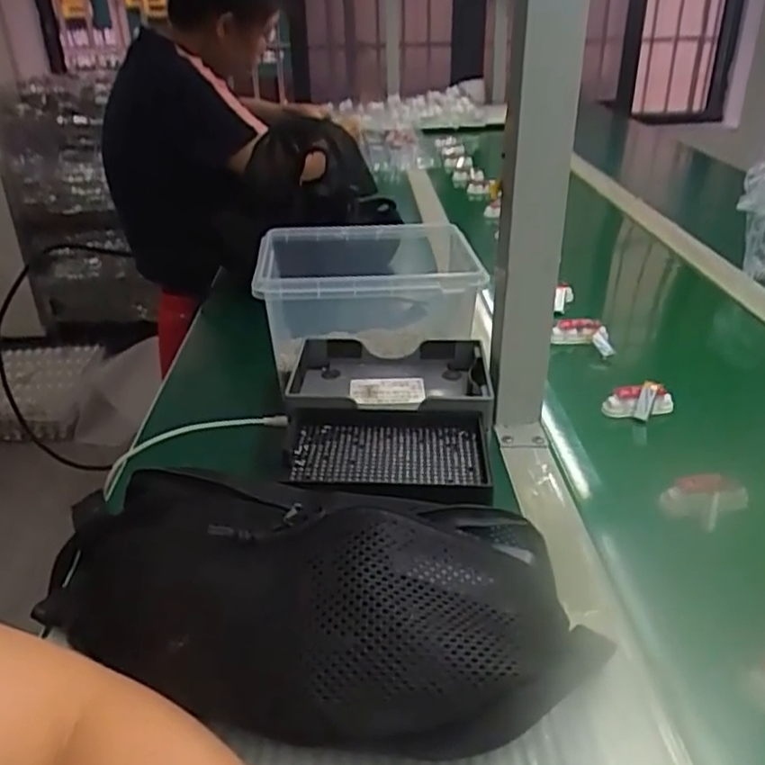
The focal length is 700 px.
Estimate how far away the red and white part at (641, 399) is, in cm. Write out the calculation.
Opposite edges: (601, 411), (672, 396)
True span ≈ 6.3 cm
Span in the image = √((672 - 601)² + (411 - 396)²) = 73 px
Depth = focal length · true span / span in the image = 700 · 6.3 / 73 = 60.4 cm
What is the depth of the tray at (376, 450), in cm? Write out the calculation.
Opposite edges: (284, 452), (489, 460)
True span ≈ 13.9 cm
Span in the image = √((489 - 284)² + (460 - 452)²) = 205 px
Depth = focal length · true span / span in the image = 700 · 13.9 / 205 = 47.5 cm
